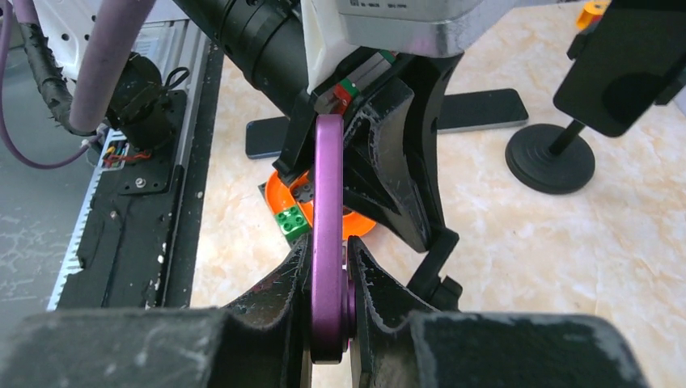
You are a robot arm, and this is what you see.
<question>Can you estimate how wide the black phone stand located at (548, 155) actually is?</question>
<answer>4.4 in.</answer>
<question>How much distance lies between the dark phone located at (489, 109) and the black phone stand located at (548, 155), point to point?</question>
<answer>4.4 in.</answer>
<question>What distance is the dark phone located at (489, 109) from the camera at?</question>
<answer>20.5 in.</answer>
